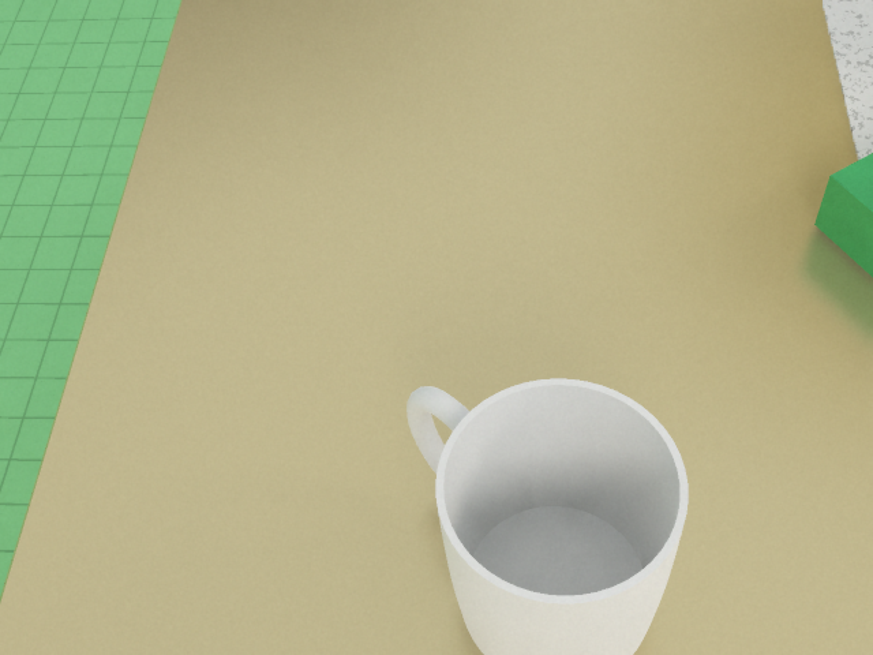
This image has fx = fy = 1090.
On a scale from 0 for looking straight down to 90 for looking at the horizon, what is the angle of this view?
36°
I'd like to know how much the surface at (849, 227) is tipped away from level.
90°
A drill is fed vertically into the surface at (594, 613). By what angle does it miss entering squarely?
90°
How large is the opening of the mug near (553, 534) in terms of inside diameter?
8.0 cm
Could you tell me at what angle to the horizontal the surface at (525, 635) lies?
89°
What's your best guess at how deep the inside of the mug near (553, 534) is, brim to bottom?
9.1 cm
